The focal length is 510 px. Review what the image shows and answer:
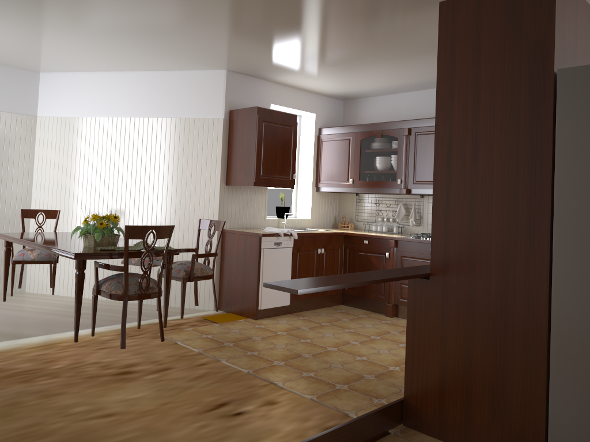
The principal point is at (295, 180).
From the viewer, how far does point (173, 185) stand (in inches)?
208

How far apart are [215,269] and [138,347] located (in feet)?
4.78

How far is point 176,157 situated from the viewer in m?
5.29

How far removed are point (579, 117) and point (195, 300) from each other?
3.28 meters

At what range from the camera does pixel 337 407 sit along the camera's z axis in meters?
2.82

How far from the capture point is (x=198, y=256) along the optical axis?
3.95 meters

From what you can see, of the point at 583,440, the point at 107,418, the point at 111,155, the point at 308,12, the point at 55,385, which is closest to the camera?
the point at 583,440

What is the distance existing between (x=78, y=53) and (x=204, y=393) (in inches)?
137

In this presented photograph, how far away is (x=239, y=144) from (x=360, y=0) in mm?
2211

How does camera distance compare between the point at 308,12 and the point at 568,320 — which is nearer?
the point at 568,320

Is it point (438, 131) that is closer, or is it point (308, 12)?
point (438, 131)

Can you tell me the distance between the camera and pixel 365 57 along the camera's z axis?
15.0ft

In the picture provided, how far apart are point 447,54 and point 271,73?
294 cm

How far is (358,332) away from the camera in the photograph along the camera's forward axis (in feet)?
14.7

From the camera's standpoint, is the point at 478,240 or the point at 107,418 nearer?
the point at 478,240

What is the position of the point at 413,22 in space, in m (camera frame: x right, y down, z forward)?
(0.85, -1.13, 3.63)

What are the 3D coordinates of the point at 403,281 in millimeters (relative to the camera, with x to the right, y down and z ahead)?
(1081, 1011, 5098)

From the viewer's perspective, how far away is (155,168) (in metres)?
5.34

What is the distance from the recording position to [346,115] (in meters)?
6.50

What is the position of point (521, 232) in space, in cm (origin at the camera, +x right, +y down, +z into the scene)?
(100, 23, 226)

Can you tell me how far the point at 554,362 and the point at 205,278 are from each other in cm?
262

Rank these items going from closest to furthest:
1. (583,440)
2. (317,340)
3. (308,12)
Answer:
(583,440)
(308,12)
(317,340)

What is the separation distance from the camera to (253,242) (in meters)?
4.83
